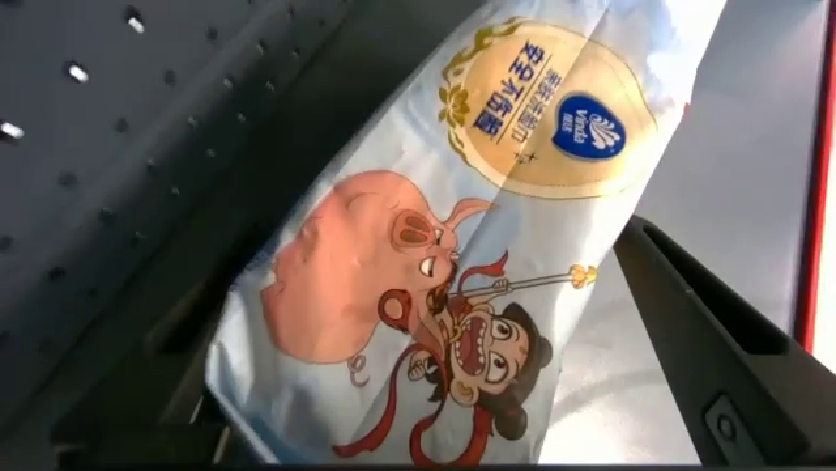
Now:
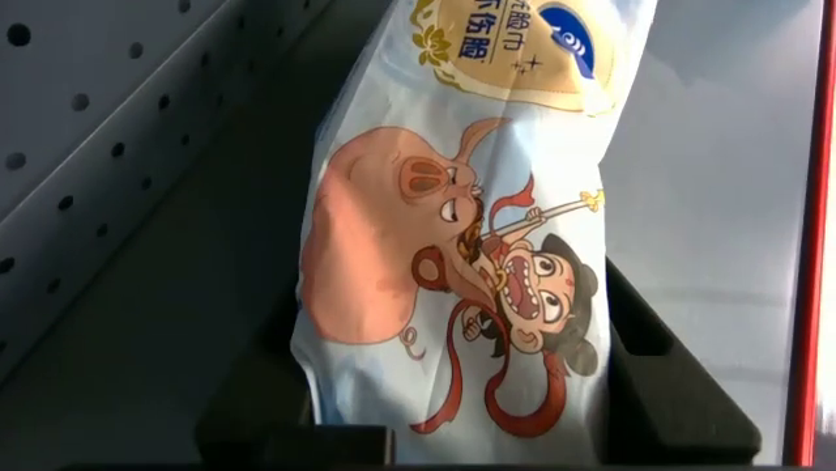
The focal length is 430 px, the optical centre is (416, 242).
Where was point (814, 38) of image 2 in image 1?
[811, 57]
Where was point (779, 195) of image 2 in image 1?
[774, 209]
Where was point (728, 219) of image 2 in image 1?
[724, 232]
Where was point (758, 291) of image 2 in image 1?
[752, 301]
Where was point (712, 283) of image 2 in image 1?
hidden
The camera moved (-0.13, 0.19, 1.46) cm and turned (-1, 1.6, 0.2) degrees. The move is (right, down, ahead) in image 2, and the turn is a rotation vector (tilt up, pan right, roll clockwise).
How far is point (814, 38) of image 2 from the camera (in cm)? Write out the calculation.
In image 1: (811, 57)
Lens distortion: small
Corrected for the turn = (811, 57) rotated by (1, -1.6, -0.2) degrees = (792, 51)
Parallax in x = 792 - 814 = -22 px
Pixels from centre = 792 - 416 = 376 px
Depth = (focal length * move right - pixels from centre * move ahead) / parallax = (430 * (-0.13) - 376 * 1.46) / (-22) = (-55.9 - 548.96) / (-22) = -604.86 / (-22) = 27.5 cm
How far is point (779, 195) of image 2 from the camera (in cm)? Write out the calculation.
In image 1: (774, 209)
Lens distortion: small
Corrected for the turn = (774, 209) rotated by (1, -1.6, -0.2) degrees = (755, 201)
Parallax in x = 755 - 779 = -24 px
Pixels from centre = 755 - 416 = 339 px
Depth = (focal length * move right - pixels from centre * move ahead) / parallax = (430 * (-0.13) - 339 * 1.46) / (-24) = (-55.9 - 494.94) / (-24) = -550.84 / (-24) = 23.0 cm
